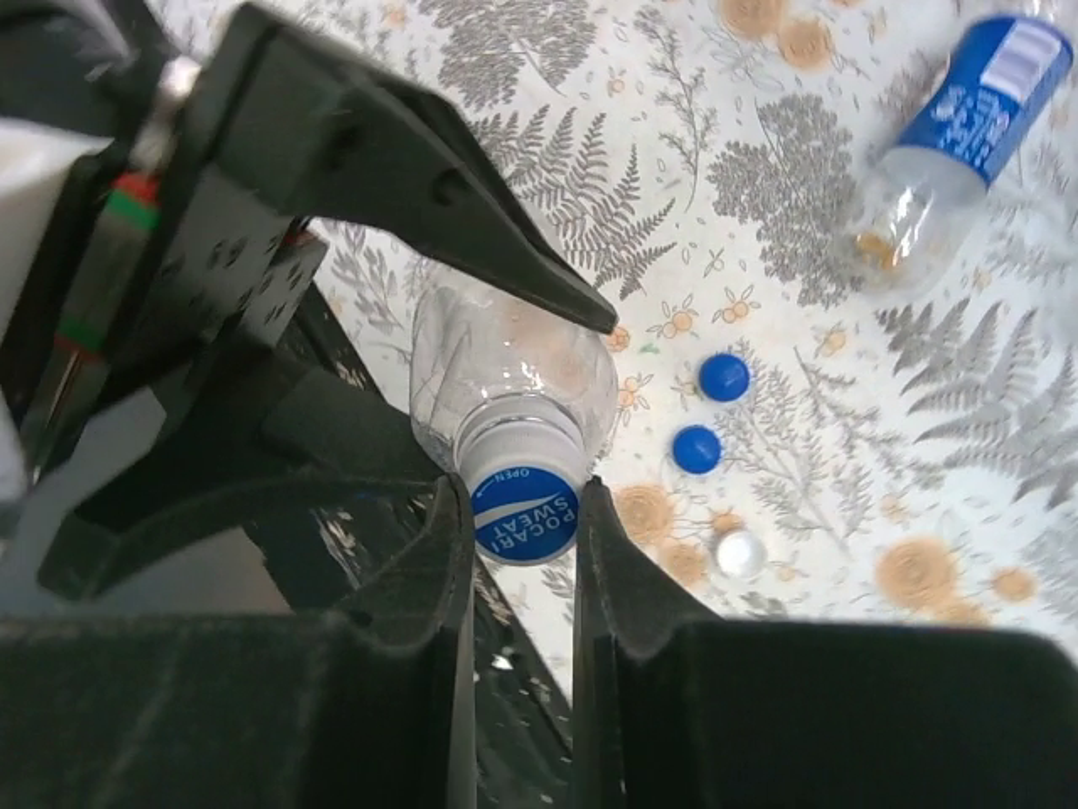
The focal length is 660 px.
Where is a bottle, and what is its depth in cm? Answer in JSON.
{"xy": [907, 219], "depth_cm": 37.8}
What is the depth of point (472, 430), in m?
0.157
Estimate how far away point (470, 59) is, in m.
0.436
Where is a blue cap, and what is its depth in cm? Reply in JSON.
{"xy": [698, 450], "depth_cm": 41.4}
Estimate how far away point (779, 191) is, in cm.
40.9
